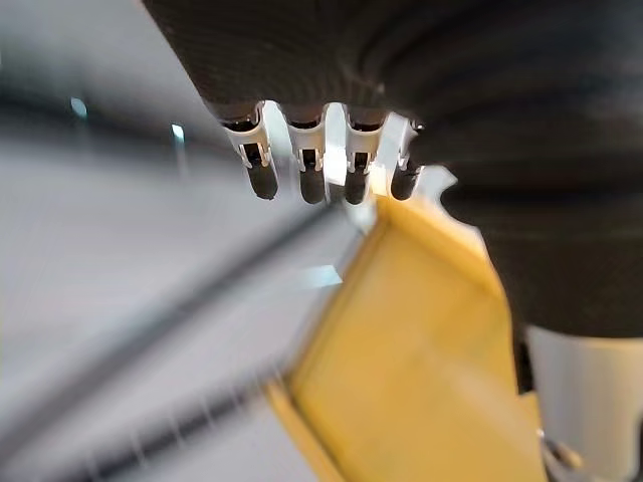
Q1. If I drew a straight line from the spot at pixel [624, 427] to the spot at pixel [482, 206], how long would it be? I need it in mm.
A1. roughly 54 mm

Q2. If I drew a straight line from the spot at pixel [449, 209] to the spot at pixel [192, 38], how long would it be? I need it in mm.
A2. roughly 69 mm

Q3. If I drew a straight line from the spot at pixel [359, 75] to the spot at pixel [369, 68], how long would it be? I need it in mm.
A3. roughly 5 mm

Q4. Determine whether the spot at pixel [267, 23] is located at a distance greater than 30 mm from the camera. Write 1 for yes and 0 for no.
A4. 1

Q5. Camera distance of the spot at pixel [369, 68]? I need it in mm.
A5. roughly 62 mm

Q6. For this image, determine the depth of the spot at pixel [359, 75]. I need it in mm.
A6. roughly 67 mm

